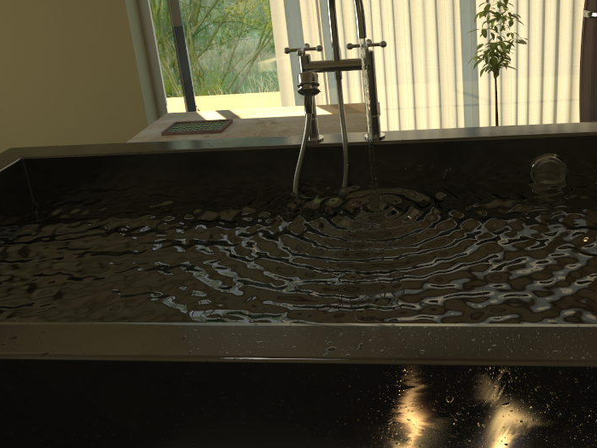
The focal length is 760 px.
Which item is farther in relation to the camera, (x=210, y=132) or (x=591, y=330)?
(x=210, y=132)

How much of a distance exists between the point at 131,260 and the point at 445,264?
69cm

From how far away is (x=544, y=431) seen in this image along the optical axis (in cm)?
101

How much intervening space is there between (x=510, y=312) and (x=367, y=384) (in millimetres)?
388

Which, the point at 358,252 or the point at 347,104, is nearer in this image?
the point at 358,252

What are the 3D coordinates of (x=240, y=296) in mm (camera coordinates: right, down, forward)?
(-111, 139, 1470)

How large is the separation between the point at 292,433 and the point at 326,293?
1.30 ft

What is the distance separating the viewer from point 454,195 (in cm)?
183

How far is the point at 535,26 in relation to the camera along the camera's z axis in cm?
375

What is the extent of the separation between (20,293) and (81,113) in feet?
10.3

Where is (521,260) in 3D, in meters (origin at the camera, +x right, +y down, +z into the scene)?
(0.44, 0.07, 1.47)

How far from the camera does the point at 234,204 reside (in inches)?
76.0

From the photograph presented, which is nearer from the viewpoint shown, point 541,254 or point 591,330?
point 591,330

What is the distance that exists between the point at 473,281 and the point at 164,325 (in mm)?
591

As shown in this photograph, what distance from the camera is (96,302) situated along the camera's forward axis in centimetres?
152

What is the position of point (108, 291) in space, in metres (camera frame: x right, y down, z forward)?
(-0.38, 0.14, 1.56)

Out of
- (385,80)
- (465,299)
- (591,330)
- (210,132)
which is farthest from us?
(385,80)

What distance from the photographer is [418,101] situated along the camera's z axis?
403cm

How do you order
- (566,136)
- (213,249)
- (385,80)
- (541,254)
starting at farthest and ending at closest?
(385,80)
(566,136)
(213,249)
(541,254)

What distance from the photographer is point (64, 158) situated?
2125 mm

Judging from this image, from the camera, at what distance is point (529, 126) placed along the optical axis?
6.19ft

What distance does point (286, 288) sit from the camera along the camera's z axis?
1482mm

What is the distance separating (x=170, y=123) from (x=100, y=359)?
8.99 feet
